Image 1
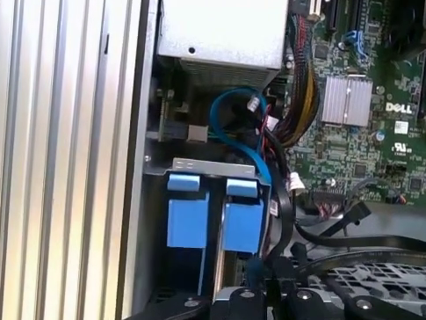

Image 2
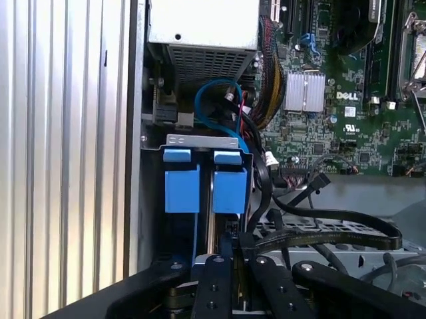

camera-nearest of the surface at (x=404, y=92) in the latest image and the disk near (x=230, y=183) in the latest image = disk near (x=230, y=183) in the latest image
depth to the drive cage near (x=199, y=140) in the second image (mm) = 161
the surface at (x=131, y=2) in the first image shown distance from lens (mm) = 335
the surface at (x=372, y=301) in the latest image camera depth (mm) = 82
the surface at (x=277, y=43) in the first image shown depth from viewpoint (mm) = 173
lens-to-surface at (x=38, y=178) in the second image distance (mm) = 302
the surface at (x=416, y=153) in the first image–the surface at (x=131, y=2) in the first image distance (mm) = 309
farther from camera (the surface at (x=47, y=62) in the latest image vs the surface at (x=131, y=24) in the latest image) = surface at (x=47, y=62) in the latest image
